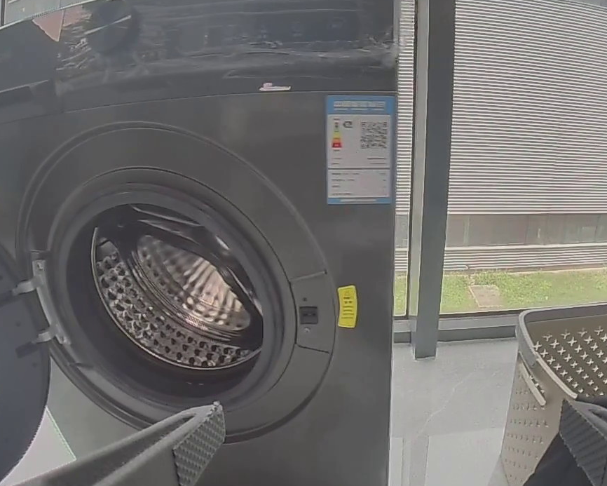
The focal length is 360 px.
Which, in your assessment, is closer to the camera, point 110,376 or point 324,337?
point 324,337

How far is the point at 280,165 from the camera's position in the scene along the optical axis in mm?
373

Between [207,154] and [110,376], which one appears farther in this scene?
[110,376]

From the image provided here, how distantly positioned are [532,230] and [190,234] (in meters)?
1.019

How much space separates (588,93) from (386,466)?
1.118 metres

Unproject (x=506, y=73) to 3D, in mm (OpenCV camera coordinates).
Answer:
(551, -480, 848)

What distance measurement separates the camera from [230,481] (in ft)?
1.846

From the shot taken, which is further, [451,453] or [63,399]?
[451,453]

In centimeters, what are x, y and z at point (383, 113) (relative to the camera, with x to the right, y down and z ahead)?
(7.6, -12.8, 34.1)

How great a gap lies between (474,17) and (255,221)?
877mm

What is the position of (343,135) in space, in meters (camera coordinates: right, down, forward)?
(0.037, -0.107, 0.353)

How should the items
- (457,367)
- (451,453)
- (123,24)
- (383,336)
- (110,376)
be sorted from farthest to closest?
(457,367)
(451,453)
(110,376)
(383,336)
(123,24)

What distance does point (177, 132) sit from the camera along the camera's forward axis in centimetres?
37.7

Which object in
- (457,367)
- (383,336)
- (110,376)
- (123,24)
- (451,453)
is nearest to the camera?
(123,24)

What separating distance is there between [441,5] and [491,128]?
0.380 metres

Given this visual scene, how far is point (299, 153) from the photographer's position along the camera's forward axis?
365 mm

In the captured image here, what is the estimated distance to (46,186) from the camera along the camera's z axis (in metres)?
0.429

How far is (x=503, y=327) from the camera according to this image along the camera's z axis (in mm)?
1060

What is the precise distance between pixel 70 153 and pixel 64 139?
0.060ft

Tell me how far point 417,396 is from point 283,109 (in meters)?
0.820

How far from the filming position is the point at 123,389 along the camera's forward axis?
52.8 centimetres

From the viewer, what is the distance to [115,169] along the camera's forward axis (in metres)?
0.408

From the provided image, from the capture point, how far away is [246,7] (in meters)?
0.322
